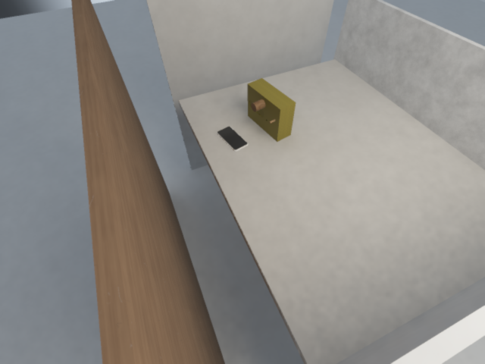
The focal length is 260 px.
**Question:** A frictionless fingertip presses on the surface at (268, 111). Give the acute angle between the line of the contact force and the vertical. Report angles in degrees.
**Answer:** approximately 90 degrees

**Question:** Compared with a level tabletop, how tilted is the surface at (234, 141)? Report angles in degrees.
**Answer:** approximately 0 degrees

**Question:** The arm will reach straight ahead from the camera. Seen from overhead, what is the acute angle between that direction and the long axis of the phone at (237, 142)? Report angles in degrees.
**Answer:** approximately 34 degrees

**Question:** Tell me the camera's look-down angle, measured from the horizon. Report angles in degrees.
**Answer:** approximately 52 degrees

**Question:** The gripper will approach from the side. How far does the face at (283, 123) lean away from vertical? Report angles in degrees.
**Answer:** approximately 0 degrees

